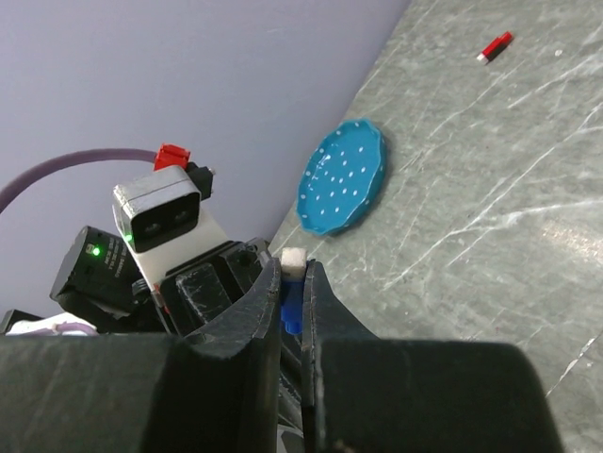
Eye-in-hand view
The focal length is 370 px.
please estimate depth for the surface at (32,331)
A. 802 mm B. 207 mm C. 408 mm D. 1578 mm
C. 408 mm
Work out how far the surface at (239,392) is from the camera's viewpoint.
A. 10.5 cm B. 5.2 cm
B. 5.2 cm
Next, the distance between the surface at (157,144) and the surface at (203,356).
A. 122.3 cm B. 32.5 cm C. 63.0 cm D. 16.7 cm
C. 63.0 cm
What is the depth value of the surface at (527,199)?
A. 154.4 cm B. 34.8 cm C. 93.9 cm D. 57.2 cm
B. 34.8 cm
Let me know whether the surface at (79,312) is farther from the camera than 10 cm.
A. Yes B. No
A. Yes
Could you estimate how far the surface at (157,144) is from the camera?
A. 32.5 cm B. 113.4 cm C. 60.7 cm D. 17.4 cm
C. 60.7 cm
